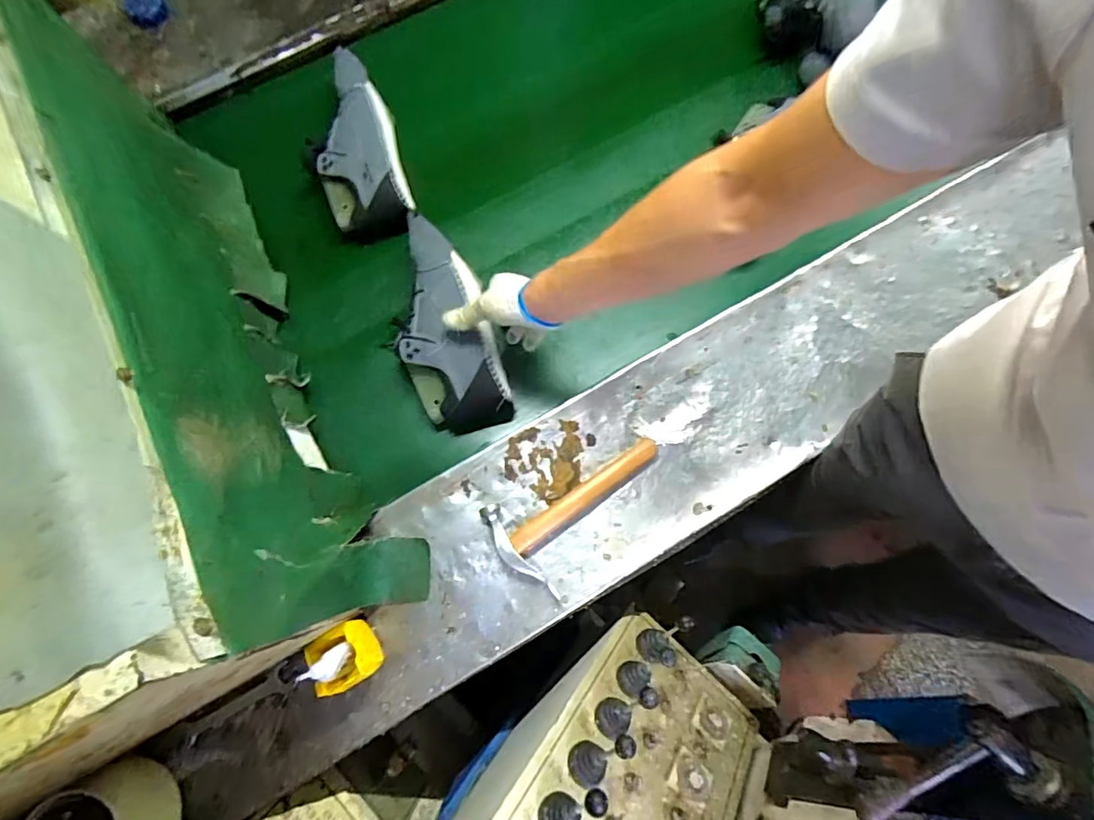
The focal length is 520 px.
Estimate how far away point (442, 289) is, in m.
0.68
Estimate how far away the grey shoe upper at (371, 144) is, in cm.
80.2
